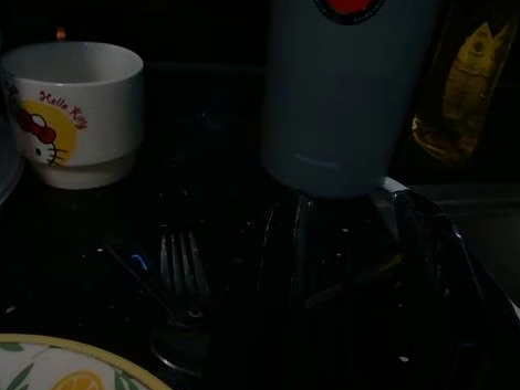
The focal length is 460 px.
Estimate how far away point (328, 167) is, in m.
0.324
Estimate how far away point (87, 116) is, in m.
0.267
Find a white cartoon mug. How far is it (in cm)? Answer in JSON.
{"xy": [72, 112], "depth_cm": 26.3}
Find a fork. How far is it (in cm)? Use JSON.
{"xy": [183, 264], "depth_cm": 24.9}
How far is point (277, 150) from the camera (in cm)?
33.1
